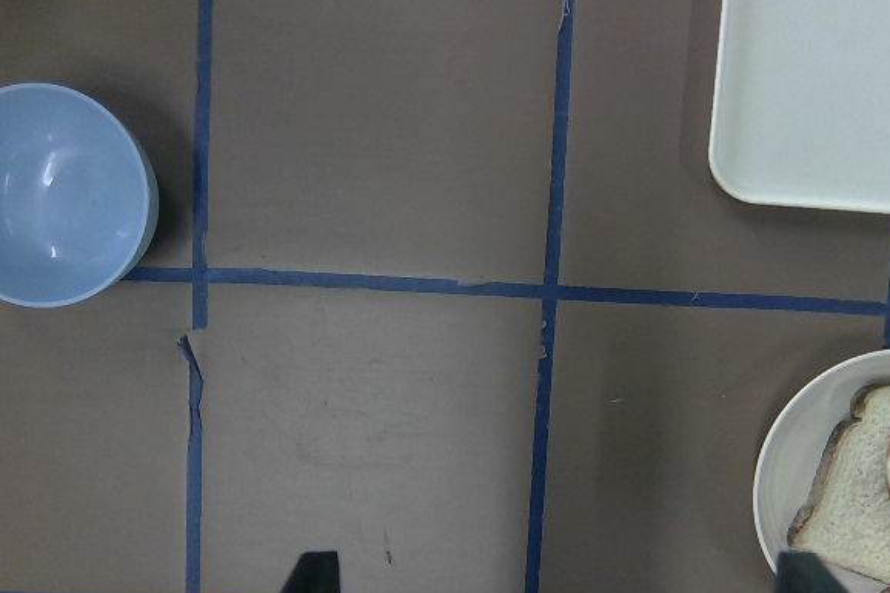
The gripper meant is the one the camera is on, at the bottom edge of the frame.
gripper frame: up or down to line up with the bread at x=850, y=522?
In gripper coordinates, pointing straight at the bread at x=850, y=522 requires the gripper to move down.
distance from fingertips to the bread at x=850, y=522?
From the end effector fingertips to the bread at x=850, y=522 it is 405mm.
